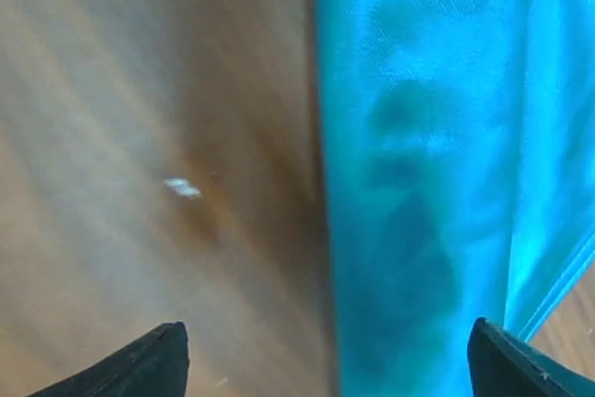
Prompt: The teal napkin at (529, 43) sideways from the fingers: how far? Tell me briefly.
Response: 55 mm right or so.

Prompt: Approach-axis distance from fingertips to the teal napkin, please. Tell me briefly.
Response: 67 mm along the approach axis.

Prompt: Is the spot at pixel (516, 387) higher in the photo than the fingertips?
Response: No.

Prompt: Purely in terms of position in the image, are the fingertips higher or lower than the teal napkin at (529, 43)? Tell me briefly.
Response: The fingertips are lower in the image.

